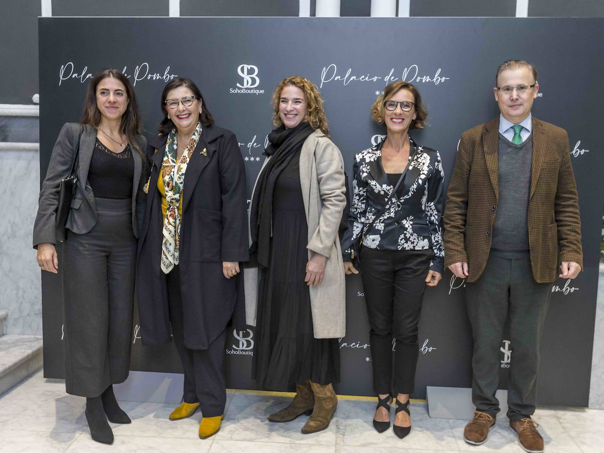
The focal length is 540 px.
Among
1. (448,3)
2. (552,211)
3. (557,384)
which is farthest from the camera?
(448,3)

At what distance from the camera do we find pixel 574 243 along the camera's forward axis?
256cm

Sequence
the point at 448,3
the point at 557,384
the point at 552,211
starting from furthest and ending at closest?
the point at 448,3 > the point at 557,384 > the point at 552,211

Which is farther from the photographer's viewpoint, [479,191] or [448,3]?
[448,3]

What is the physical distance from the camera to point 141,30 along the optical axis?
3014 mm

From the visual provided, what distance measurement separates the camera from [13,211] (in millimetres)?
3782

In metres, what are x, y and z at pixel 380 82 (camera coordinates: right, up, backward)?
(0.43, 0.78, -2.94)

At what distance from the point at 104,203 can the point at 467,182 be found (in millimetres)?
1764

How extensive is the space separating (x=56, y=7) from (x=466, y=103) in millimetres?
2998

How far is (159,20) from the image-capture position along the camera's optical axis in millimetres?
3014

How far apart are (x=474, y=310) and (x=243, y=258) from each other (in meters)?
1.19

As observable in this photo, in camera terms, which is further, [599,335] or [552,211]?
[599,335]

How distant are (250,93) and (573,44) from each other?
172 cm

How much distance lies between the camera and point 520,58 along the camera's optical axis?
2.84 meters

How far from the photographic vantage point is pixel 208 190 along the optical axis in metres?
2.59

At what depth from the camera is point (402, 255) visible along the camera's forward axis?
2635mm

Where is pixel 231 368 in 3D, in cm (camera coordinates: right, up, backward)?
(-42, -84, -320)

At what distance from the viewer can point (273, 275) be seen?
2.66 m

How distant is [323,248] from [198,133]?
85 cm

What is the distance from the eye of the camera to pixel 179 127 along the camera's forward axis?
8.62 feet

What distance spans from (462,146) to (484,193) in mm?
283

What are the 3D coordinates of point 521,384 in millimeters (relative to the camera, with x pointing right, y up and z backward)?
(1094, -785, -2681)

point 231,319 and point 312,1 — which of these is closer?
point 231,319
